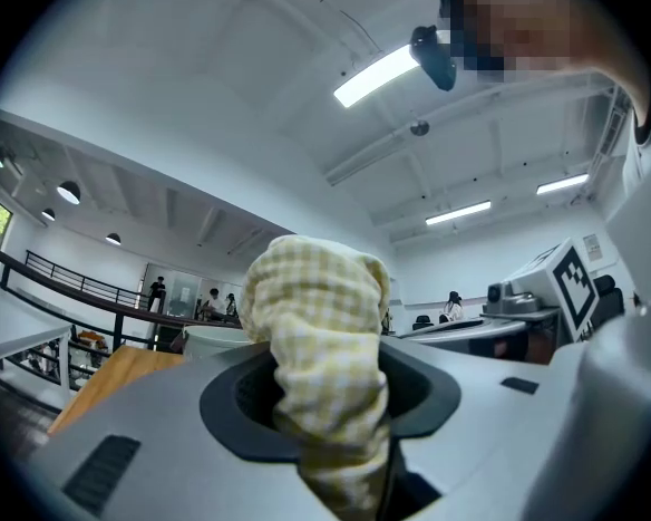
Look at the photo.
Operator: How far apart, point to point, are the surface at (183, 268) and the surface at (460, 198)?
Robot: about 7.85 m
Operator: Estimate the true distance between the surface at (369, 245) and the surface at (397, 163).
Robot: about 1.66 m
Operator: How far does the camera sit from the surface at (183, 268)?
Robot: about 4.70 m
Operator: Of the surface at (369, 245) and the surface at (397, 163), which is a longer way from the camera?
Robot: the surface at (369, 245)
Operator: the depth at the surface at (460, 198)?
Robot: about 2.67 m
